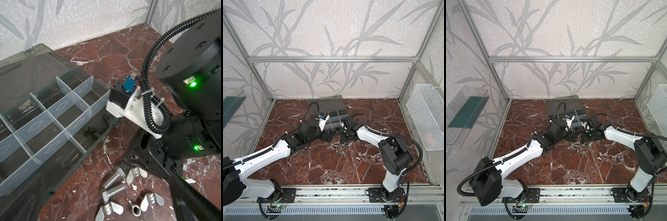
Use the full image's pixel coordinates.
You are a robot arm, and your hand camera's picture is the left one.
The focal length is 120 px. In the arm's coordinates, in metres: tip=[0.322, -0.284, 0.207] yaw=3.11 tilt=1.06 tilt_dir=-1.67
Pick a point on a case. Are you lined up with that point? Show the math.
Case: pixel (65, 164)
Where the gripper would land if lowered straight down: (96, 193)
Gap right in the picture: about -0.069 m
Gap up in the picture: about 0.051 m
Picture right, in the arm's axes = (cos(yaw), sin(yaw)) = (cos(3.11), sin(3.11)) = (-1.000, 0.032)
Picture up, in the arm's axes = (-sin(yaw), cos(yaw)) = (-0.032, -1.000)
Move = gap right * picture right + gap up * picture up = -0.069 * (-1.000, 0.032) + 0.051 * (-0.032, -1.000) = (0.067, -0.053) m
Goal = tip + move = (0.322, -0.284) + (0.067, -0.053) = (0.389, -0.337) m
Distance to move = sqrt(0.067^2 + (-0.053)^2) = 0.085 m
Lined up (within 0.02 m)? 0.085 >= 0.02, so no
